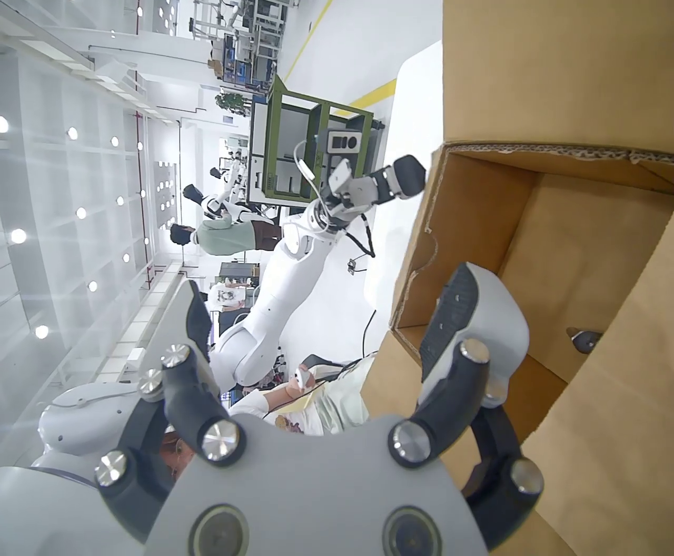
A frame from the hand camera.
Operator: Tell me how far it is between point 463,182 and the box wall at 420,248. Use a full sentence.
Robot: Taking depth into account, point 463,182 and the box wall at 420,248 are 87 millimetres apart.
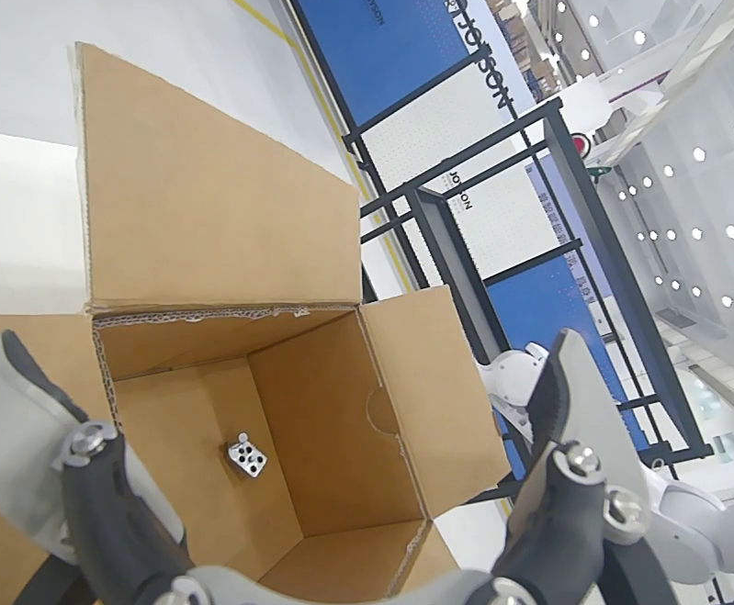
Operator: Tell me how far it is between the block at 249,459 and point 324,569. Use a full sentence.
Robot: Taking depth into account, the block at 249,459 and point 324,569 are 124 millimetres apart.
